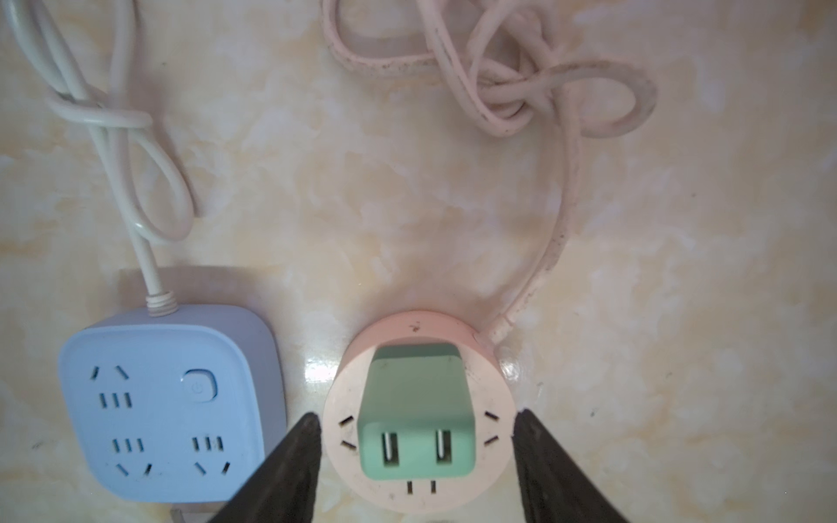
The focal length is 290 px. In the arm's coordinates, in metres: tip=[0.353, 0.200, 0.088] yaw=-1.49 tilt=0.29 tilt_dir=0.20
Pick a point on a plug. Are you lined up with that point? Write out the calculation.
Plug: at (416, 435)
Going straight down, the gripper lands at: (413, 424)
Offset right in the picture ≈ 0.001 m
Offset up in the picture ≈ -0.004 m
Picture right, in the arm's axes = (cos(yaw), sin(yaw)) = (cos(-1.49), sin(-1.49)) = (0.081, -0.997)
Picture up, in the arm's axes = (-sin(yaw), cos(yaw)) = (0.997, 0.081)
Move = offset right × picture right + offset up × picture up = 0.001 × (0.081, -0.997) + (-0.004) × (0.997, 0.081) = (-0.004, -0.001) m
Target = tip + move = (0.353, 0.200) + (-0.004, -0.001) = (0.349, 0.199) m
Length of the move = √((-0.004)² + (-0.001)²) = 0.004 m
Lined up (within 0.02 m)? 0.004 < 0.02, so yes
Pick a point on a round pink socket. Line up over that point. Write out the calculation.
Round pink socket: at (491, 388)
Going straight down, the gripper lands at: (413, 424)
Offset right in the picture ≈ 0.037 m
Offset up in the picture ≈ -0.017 m, ignoring height (the point only appears above the landing spot because of the viewpoint)
Picture right, in the arm's axes = (cos(yaw), sin(yaw)) = (cos(-1.49), sin(-1.49)) = (0.081, -0.997)
Picture up, in the arm's axes = (-sin(yaw), cos(yaw)) = (0.997, 0.081)
Move = offset right × picture right + offset up × picture up = 0.037 × (0.081, -0.997) + (-0.017) × (0.997, 0.081) = (-0.014, -0.038) m
Target = tip + move = (0.353, 0.200) + (-0.014, -0.038) = (0.339, 0.162) m
Length of the move = √((-0.014)² + (-0.038)²) = 0.040 m
Already lined up (within 0.02 m)? 0.040 ≥ 0.02, so no
